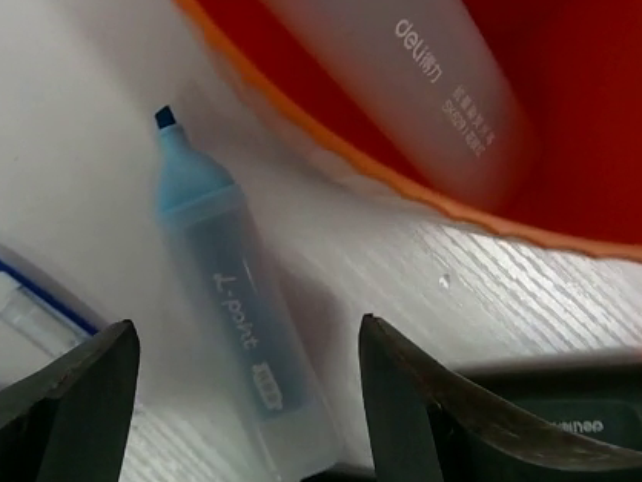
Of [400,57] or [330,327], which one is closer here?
[400,57]

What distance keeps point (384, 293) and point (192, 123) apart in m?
0.069

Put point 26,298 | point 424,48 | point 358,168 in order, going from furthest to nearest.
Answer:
point 26,298
point 424,48
point 358,168

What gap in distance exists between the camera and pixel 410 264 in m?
0.166

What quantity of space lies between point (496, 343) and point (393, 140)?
0.087 meters

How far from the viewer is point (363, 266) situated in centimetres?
16.6

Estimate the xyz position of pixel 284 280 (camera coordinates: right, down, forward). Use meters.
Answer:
(-0.010, 0.011, 0.165)

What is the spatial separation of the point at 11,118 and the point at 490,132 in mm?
124

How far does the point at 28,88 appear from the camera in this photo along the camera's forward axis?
0.518 feet

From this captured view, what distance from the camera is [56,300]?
0.530 feet

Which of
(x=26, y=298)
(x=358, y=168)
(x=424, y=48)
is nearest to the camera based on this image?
(x=358, y=168)

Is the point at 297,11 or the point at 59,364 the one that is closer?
the point at 297,11

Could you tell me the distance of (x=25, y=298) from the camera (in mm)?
162

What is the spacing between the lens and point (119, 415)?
0.405ft

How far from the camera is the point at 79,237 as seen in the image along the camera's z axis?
162 millimetres

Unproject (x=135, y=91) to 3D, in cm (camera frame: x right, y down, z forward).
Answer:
(-5.0, -4.0, 15.9)

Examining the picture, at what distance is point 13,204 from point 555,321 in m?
0.151

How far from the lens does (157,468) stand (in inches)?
6.61

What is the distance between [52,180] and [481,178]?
0.113 m

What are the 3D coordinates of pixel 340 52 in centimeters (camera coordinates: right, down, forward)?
(0.3, -2.7, 8.8)

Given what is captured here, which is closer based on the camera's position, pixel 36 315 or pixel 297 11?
pixel 297 11

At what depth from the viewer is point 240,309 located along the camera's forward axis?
15.3cm

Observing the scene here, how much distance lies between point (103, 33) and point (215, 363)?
9.4cm
